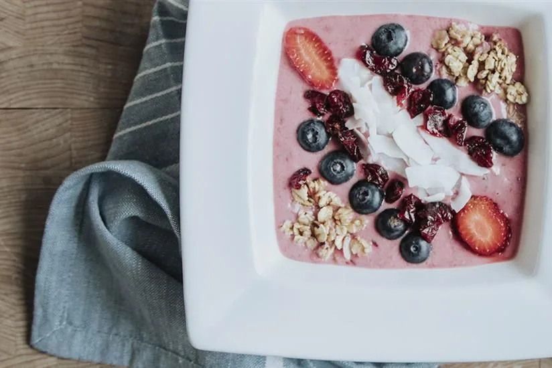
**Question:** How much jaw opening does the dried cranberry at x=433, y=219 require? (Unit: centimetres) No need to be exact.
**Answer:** about 1 centimetre

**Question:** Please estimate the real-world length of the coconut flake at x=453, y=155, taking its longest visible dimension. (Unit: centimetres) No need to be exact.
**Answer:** about 3 centimetres

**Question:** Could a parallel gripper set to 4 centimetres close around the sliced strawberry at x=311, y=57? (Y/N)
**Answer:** Y

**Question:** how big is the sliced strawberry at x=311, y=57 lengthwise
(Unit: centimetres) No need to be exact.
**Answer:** about 3 centimetres

